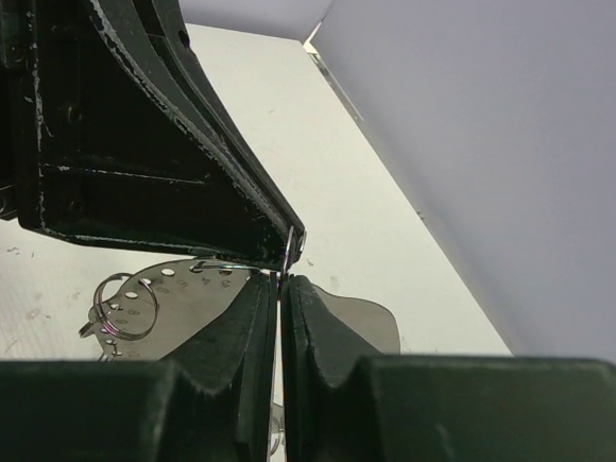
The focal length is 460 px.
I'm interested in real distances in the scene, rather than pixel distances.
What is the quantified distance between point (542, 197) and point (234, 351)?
69.8 centimetres

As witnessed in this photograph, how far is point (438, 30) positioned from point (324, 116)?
0.226 m

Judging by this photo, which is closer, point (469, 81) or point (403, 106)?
point (469, 81)

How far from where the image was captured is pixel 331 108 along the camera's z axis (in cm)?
82.7

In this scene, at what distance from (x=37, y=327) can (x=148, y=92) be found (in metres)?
0.317

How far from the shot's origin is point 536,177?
26.77 inches

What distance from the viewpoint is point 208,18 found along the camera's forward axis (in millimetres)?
761

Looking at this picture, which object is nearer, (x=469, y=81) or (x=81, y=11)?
(x=81, y=11)

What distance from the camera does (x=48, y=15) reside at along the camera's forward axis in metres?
0.114

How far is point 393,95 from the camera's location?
82.5cm

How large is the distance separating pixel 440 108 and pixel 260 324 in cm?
73.6

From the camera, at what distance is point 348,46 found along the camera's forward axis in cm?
87.2

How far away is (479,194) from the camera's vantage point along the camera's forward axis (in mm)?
745

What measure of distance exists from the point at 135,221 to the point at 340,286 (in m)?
0.456

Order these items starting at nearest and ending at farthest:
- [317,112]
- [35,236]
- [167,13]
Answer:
[167,13] < [35,236] < [317,112]

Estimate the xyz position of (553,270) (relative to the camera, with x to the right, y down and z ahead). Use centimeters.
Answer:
(35.8, 5.7, 68.6)

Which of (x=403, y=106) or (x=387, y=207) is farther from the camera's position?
(x=403, y=106)

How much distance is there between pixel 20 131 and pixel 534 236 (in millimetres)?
709

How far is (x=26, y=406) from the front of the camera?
30mm

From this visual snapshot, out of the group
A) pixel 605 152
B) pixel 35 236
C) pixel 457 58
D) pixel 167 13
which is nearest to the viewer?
pixel 167 13

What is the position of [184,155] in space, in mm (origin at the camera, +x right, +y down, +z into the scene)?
(-36, -22, 132)

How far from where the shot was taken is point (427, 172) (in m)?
0.806

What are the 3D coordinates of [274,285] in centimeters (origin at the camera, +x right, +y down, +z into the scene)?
(-1.0, 1.6, 13.6)
